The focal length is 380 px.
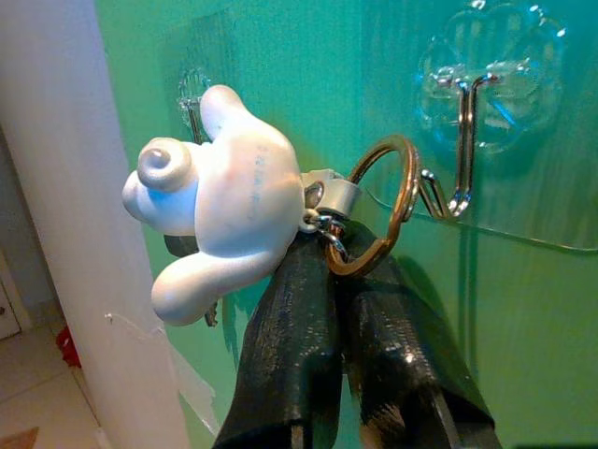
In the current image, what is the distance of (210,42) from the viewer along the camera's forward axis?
139 mm

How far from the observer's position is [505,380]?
94mm

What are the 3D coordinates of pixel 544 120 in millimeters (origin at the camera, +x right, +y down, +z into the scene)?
(47, -19, 72)

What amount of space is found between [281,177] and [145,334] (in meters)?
0.320

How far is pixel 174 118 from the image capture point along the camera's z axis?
177 mm

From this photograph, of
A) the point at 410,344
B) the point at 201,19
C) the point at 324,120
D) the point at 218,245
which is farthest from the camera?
the point at 201,19

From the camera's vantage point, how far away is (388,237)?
7.6 cm

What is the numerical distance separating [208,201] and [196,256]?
0.013m

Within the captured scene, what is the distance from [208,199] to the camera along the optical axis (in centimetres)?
8.0

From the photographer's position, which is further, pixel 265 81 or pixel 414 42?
pixel 265 81

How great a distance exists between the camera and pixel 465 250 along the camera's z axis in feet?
0.294

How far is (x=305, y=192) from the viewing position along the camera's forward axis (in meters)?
0.099

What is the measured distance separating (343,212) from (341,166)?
2.2 cm

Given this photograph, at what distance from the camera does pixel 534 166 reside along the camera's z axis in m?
0.075

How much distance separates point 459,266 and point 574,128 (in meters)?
0.038

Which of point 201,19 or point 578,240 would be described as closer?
point 578,240

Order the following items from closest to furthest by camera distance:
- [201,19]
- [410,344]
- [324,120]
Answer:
[410,344] < [324,120] < [201,19]

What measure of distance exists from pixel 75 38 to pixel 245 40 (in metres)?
0.218

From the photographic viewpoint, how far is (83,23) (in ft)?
0.818

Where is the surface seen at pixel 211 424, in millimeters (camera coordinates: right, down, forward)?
(-64, 148, 273)

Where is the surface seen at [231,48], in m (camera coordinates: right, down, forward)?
(-0.024, -0.060, 0.131)

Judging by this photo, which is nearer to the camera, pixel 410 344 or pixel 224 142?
pixel 410 344
